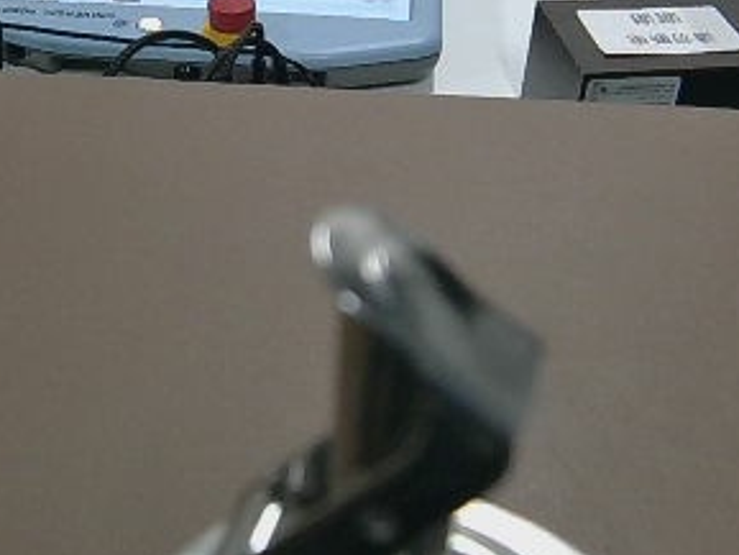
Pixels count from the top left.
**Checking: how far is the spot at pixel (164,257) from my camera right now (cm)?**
42.3

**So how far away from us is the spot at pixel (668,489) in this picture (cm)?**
36.2

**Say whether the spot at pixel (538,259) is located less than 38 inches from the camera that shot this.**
Yes.

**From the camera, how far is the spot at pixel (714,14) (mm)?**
663

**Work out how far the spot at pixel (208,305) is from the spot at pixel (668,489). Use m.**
0.156

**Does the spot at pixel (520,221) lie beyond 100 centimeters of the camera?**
No.

